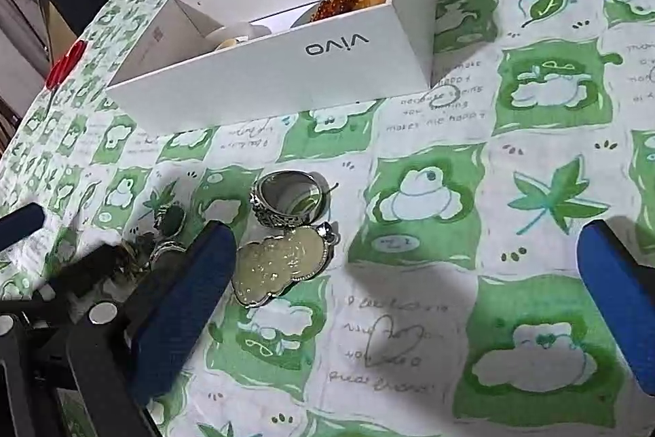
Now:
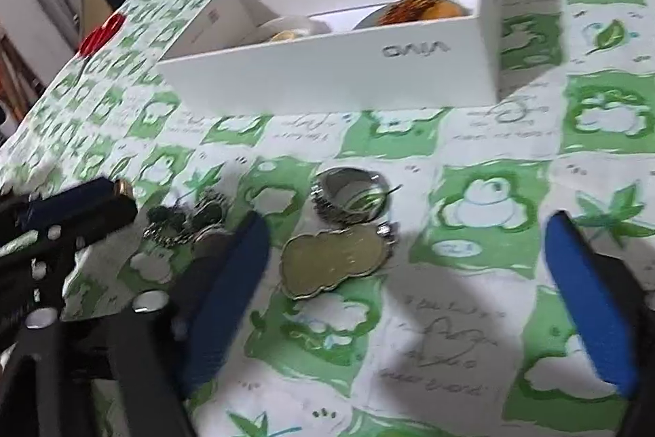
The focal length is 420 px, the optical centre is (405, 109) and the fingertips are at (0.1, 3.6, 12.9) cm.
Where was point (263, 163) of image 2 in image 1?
[211, 175]
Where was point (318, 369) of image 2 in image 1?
[273, 375]
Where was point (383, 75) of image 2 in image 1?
[317, 73]
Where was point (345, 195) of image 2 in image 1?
[286, 199]
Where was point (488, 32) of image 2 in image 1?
[414, 17]
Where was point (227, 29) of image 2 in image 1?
[173, 45]
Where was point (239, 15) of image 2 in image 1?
[183, 29]
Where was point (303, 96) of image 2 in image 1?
[245, 103]
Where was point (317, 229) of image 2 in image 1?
[262, 236]
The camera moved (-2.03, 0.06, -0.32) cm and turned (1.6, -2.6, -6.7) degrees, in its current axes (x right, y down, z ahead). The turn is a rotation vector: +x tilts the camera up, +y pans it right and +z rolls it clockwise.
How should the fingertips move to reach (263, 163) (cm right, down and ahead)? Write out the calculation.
Match in image 1: (211, 175)
Lens distortion: too large to triangulate
Estimated depth ~ 19.3 cm
Right of the camera ~ -6.9 cm
Down from the camera ~ 2.6 cm
From the fingertips = (right, down, depth) - fingertips = (-6.9, 2.6, 19.3) - (0.1, 3.6, 12.9) = (-7.0, -1.0, 6.4) cm
Would the fingertips close on that exact spot? no
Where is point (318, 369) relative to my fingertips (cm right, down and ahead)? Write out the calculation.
Match in image 1: (273, 375)
Lens distortion: too large to triangulate
Estimated depth ~ 11.6 cm
Right of the camera ~ -2.9 cm
Down from the camera ~ 8.5 cm
From the fingertips = (right, down, depth) - fingertips = (-2.9, 8.5, 11.6) - (0.1, 3.6, 12.9) = (-3.0, 4.9, -1.3) cm
Would the fingertips close on that exact spot? no
